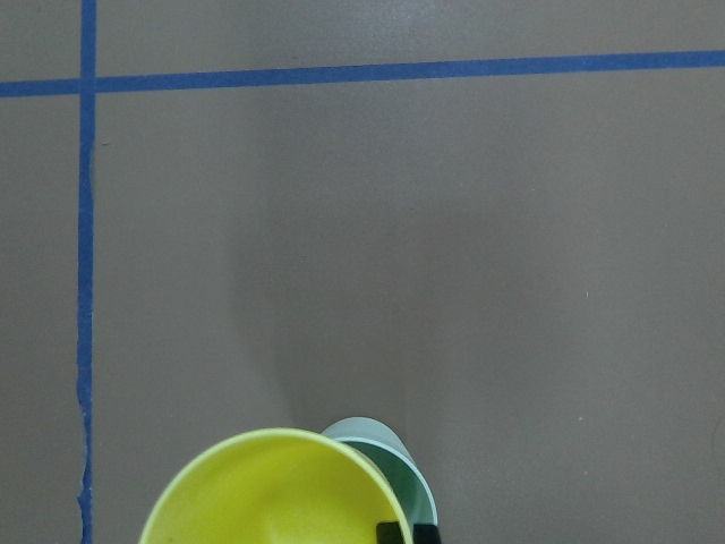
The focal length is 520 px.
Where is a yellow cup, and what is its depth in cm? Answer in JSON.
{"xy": [267, 486], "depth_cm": 20.5}
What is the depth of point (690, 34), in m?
0.32
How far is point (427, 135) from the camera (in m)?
0.33
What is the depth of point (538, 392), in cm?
31.7
